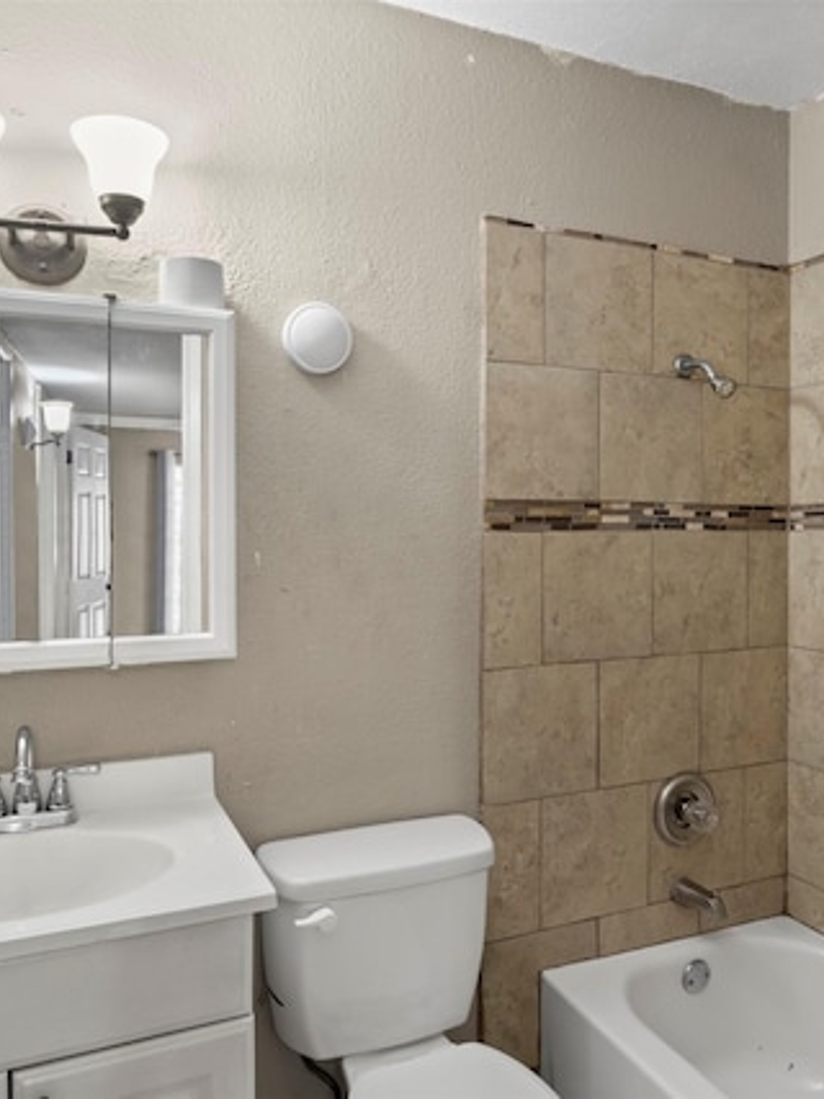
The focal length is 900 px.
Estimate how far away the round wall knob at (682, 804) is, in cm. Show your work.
Endpoints: (685, 772), (685, 845)
True size ≈ 17.0 cm
Size in the image = 845 - 772 = 73 px
Distance from the camera = focal length × true size / size in the image = 900 × 17.0 / 73 = 209.6 cm
